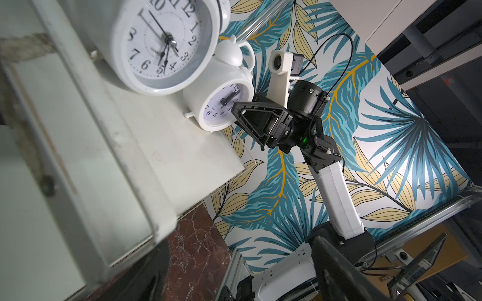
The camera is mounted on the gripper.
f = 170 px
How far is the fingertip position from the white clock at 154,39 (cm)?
13.2 centimeters
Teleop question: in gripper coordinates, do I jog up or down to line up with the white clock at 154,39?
up
